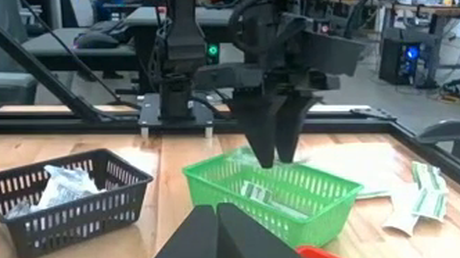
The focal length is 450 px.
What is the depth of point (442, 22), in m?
3.72
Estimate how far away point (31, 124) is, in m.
0.78
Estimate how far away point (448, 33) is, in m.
3.82
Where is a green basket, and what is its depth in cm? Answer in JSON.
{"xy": [309, 190], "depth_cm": 48.5}
